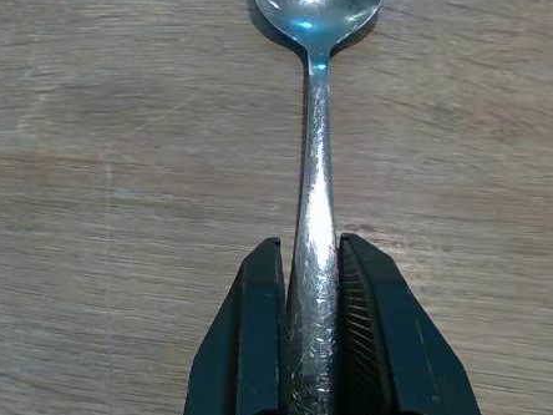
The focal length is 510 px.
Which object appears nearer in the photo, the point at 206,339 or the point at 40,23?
the point at 206,339

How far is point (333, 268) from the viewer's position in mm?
98

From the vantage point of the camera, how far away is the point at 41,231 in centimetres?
11.7

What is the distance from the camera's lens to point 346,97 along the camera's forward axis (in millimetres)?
123

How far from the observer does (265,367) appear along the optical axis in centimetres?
6.9

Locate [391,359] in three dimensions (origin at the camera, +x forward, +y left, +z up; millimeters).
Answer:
(70, -16, -21)

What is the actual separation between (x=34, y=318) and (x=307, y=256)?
6.3 cm

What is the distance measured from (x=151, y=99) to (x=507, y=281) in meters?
0.09

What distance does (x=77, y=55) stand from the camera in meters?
0.13

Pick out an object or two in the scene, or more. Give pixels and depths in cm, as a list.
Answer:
- spoon [315, 121]: 11.7 cm

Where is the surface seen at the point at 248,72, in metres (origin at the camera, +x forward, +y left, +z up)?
(0.127, 0.007, 0.034)

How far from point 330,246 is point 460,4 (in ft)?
0.26

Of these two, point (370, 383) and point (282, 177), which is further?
point (282, 177)

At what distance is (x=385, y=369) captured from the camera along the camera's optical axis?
0.229ft

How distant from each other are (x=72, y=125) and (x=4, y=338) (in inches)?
2.09

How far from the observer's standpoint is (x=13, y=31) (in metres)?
0.14

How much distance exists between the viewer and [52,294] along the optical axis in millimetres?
113
